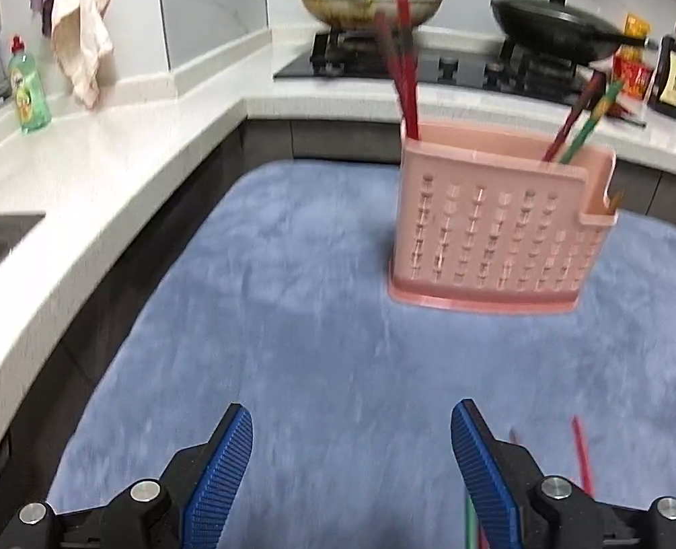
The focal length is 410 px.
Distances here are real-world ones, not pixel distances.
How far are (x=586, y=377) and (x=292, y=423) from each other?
239 mm

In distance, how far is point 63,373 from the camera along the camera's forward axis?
32.3 centimetres

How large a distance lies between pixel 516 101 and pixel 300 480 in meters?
0.69

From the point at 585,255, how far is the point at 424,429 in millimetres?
200

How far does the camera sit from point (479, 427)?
98mm

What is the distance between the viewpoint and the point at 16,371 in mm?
247

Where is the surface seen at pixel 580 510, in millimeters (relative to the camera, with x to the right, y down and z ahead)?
(47, 45, 61)

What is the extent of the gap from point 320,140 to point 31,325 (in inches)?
21.96

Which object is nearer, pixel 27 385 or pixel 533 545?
pixel 533 545

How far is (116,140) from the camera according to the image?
545mm

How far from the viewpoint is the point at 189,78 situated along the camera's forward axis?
0.69 metres

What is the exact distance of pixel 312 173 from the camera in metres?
0.54

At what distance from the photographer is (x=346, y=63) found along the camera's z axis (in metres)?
0.79

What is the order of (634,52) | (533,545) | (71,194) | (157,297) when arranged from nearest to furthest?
(533,545) → (157,297) → (71,194) → (634,52)

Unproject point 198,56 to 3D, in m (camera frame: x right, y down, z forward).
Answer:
(-0.286, -0.451, 0.732)

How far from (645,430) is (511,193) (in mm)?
220

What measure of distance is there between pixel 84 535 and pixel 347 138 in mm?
699

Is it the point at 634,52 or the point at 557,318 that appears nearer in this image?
the point at 557,318

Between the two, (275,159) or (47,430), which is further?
(275,159)

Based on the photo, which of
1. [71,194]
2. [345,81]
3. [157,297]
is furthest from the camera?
[345,81]

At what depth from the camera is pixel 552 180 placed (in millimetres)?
260

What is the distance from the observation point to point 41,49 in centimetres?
60.5

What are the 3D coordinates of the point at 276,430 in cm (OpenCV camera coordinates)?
(-4.3, 10.5, 26.4)
